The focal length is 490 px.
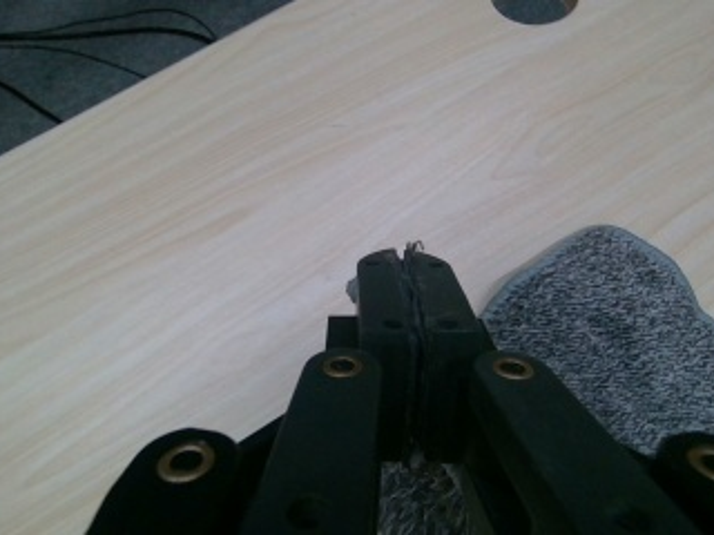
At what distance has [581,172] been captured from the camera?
23.5 centimetres

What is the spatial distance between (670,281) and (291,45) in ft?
0.774

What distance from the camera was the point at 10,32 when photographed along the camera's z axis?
1.252 m

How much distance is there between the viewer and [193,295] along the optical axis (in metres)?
0.231

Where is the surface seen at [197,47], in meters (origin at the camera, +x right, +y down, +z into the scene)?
(-0.386, -0.532, 1.169)

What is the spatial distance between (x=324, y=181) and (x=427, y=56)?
9.7cm

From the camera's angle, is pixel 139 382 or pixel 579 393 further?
pixel 139 382

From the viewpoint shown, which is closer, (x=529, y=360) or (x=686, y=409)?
(x=529, y=360)

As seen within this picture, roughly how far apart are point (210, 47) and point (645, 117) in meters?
0.246

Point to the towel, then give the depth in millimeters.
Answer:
[643,335], 203 millimeters

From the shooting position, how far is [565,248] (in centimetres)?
21.9

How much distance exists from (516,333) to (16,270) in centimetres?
24.7

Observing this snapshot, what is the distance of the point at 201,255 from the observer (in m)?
0.239

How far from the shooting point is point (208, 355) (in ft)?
0.721

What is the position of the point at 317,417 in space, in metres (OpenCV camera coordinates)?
(-0.005, 0.020, 0.063)

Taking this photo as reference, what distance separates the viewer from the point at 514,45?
0.269 m

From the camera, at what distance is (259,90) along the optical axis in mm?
275
